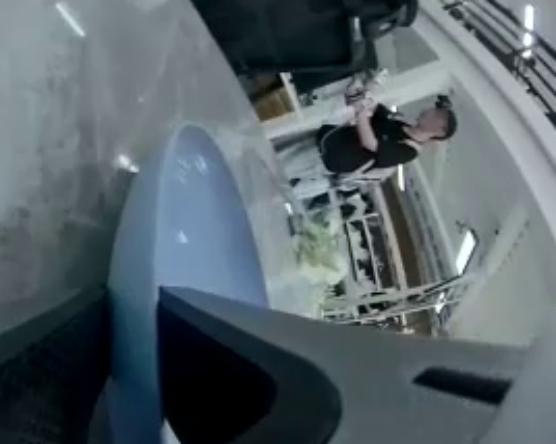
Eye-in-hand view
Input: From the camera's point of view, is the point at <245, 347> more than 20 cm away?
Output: No.
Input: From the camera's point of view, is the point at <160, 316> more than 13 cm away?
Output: No.
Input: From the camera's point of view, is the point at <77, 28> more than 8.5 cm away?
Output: Yes.
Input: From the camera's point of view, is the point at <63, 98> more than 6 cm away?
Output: Yes.
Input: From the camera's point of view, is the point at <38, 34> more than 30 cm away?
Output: No.
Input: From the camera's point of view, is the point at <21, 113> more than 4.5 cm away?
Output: Yes.
